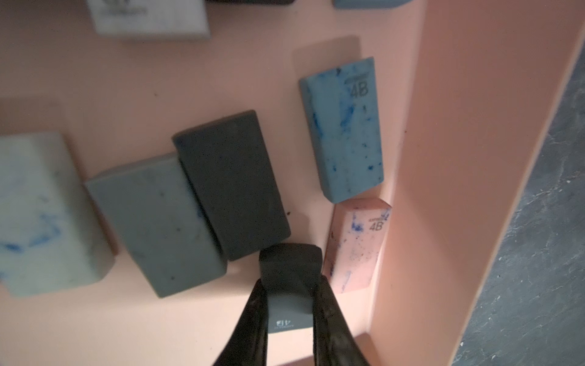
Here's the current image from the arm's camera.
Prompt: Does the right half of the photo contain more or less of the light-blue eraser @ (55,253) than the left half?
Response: less

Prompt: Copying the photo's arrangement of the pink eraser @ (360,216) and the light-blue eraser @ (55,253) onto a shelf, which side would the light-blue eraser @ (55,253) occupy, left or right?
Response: left

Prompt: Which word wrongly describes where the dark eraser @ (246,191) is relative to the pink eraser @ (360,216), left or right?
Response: right

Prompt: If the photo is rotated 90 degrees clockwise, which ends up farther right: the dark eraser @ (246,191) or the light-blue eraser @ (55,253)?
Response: the dark eraser

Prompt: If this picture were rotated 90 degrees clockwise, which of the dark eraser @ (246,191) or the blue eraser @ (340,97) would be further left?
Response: the dark eraser

